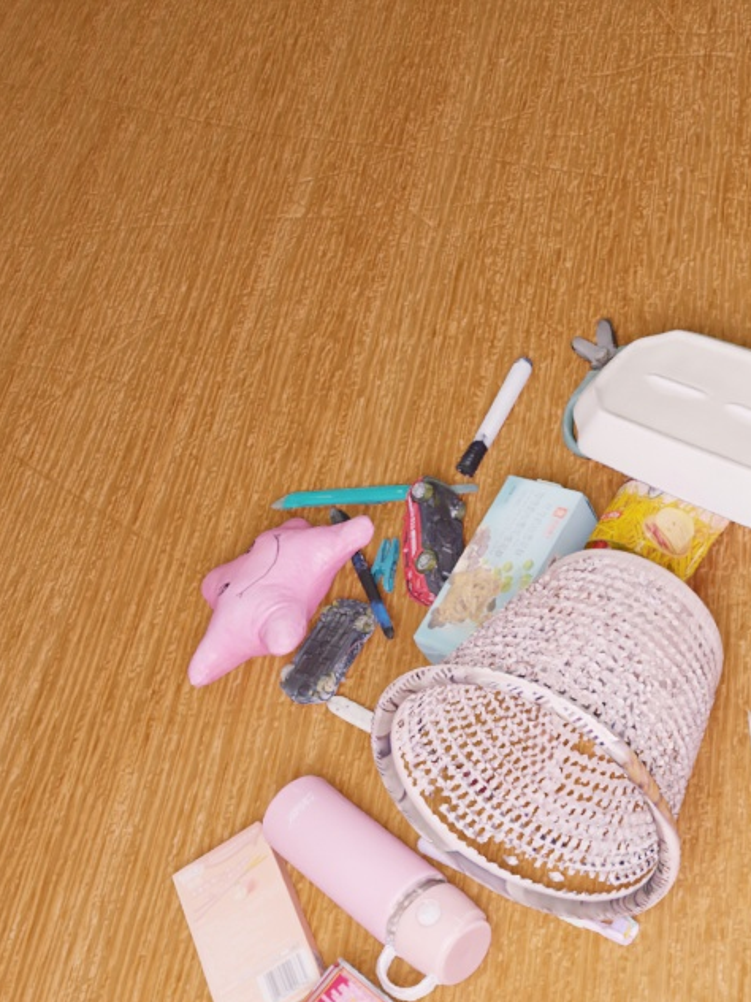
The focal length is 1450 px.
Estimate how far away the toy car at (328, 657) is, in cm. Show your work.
Edges: (362, 601), (296, 703)
Actual size across the line of sight ≈ 10.2 cm
Size in pixels = sqrt((362 - 296)^2 + (703 - 601)^2) = 121 px
Depth = focal length * actual size / size in pixels = 1450 * 10.2 / 121 = 122.2 cm
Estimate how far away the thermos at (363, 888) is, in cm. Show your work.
Edges: (297, 779), (460, 983)
Actual size across the line of sight ≈ 19.2 cm
Size in pixels = sqrt((460 - 297)^2 + (983 - 779)^2) = 261 px
Depth = focal length * actual size / size in pixels = 1450 * 19.2 / 261 = 106.7 cm
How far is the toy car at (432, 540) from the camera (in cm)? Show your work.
Edges: (430, 476), (426, 606)
Actual size across the line of sight ≈ 11.1 cm
Size in pixels = sqrt((430 - 426)^2 + (606 - 476)^2) = 130 px
Depth = focal length * actual size / size in pixels = 1450 * 11.1 / 130 = 123.8 cm
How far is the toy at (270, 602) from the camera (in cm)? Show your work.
Edges: (188, 667), (374, 529)
Actual size across the line of sight ≈ 20.1 cm
Size in pixels = sqrt((374 - 188)^2 + (667 - 529)^2) = 232 px
Depth = focal length * actual size / size in pixels = 1450 * 20.1 / 232 = 125.6 cm
